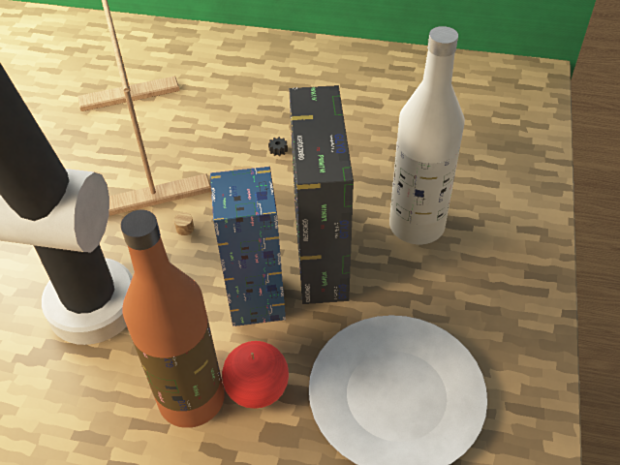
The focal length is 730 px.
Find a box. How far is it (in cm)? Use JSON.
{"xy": [249, 244], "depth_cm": 77.5}
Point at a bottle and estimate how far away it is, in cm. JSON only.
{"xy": [427, 147], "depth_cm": 83.6}
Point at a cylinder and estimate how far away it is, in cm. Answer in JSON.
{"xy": [184, 224], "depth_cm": 97.2}
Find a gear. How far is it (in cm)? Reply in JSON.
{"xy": [278, 146], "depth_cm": 107.7}
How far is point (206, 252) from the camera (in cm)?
96.6
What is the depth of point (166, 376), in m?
0.717
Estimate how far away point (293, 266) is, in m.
0.947
